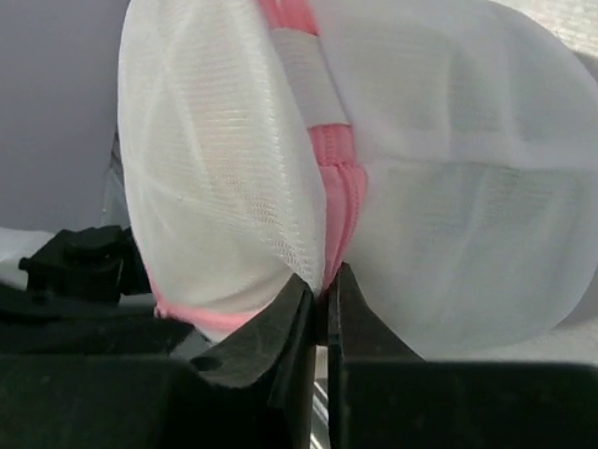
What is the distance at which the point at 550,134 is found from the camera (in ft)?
0.54

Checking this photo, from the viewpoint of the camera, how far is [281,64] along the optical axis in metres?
0.11

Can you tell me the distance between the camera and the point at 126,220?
72.2 centimetres

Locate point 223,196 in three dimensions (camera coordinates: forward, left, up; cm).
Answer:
(13.5, 2.0, 0.8)

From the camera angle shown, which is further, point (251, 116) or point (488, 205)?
point (488, 205)

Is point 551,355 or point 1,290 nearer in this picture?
point 551,355

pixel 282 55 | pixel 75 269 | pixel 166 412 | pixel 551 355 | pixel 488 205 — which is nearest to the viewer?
pixel 166 412

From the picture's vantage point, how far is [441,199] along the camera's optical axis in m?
0.14

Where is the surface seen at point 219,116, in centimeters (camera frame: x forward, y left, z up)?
(12.7, 2.0, 2.8)

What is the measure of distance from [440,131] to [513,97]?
0.130 feet

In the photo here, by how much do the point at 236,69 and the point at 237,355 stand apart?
0.07 metres

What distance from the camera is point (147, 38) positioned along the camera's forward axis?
147 millimetres

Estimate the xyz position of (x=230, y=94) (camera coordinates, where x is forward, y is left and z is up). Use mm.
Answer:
(123, 17, 32)

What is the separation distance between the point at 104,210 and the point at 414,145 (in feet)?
2.46

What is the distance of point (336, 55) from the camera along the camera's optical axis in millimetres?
125

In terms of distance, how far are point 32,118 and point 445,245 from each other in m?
0.68

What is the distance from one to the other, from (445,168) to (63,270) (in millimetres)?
401

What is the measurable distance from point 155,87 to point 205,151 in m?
0.03

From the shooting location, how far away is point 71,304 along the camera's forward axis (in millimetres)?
265

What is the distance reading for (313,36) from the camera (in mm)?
122

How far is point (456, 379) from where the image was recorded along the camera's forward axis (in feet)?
0.11

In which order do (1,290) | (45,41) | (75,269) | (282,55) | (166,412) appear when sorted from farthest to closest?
1. (45,41)
2. (75,269)
3. (1,290)
4. (282,55)
5. (166,412)

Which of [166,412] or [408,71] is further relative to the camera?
[408,71]
